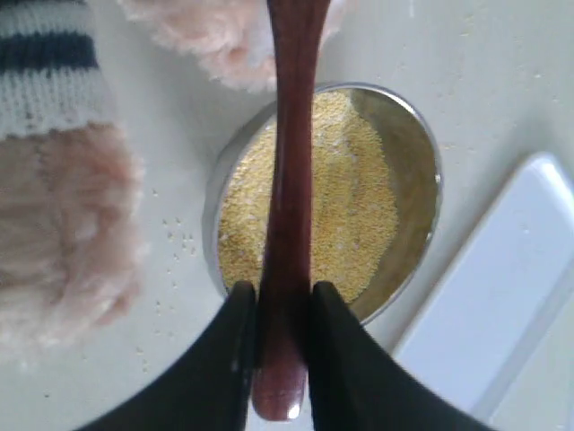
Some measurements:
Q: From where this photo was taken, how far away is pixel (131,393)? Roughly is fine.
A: Approximately 0.26 m
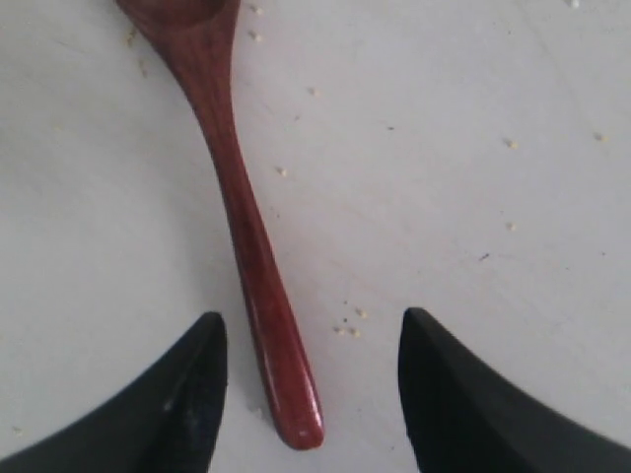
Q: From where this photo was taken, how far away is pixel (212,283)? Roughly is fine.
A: Approximately 0.15 m
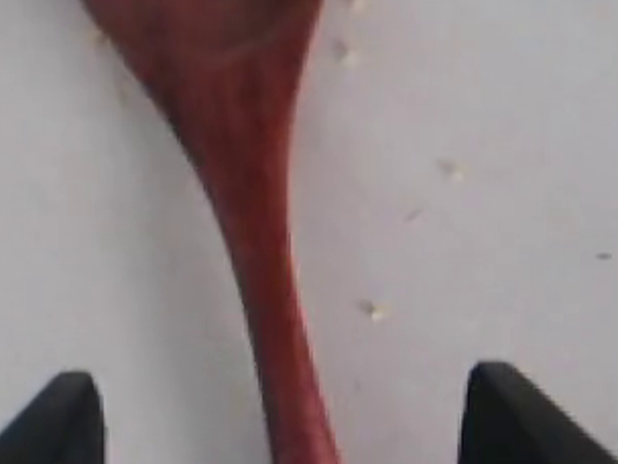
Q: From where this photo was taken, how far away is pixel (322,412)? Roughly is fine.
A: Approximately 0.17 m
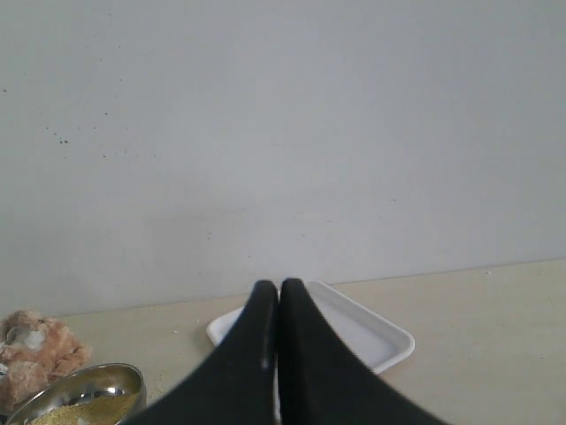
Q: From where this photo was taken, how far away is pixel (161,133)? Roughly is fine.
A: Approximately 0.66 m
